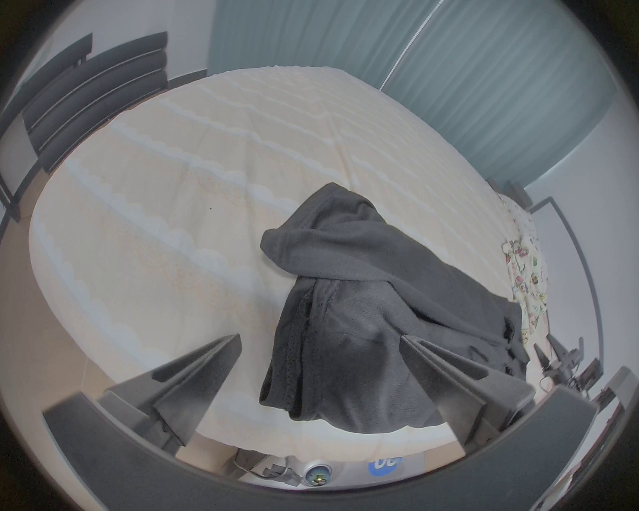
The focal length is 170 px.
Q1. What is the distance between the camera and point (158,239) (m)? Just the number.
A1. 0.097

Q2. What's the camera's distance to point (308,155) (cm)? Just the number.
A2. 19.7

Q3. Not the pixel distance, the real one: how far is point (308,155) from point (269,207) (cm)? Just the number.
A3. 10.3

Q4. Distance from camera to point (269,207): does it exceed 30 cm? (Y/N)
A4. N

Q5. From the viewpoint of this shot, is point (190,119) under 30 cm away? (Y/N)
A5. Y

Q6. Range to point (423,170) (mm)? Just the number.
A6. 326

